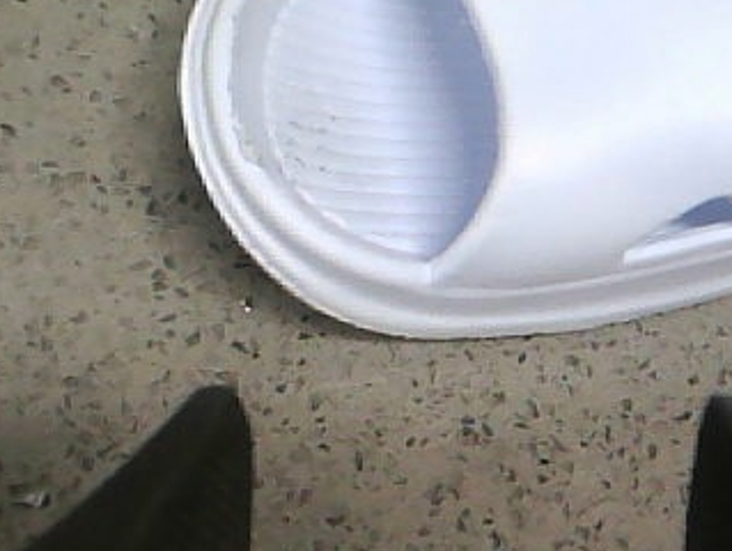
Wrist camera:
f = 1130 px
- Which is farther out, the spot at <193, 379> or the spot at <717, 545>?
= spot at <193, 379>
- Depth ordering question: the spot at <522, 173> in front of the spot at <24, 1> relative to the camera? (yes/no)
= yes
- i need the depth for the spot at <131, 19>
I need it in inches. Digits only.
= 8.9
- What is the distance between the camera and the spot at <267, 379> in inches? Digits only.
= 8.1
- distance the spot at <717, 545> and the spot at <131, 19>
I need it in inches. Digits only.
= 6.4
- please estimate depth for the spot at <329, 393>
I need it in inches. Digits only.
= 8.2
- How far apart are the spot at <24, 1> and the spot at <193, 379> in real space, point to point in inches? Digits only.
= 3.2
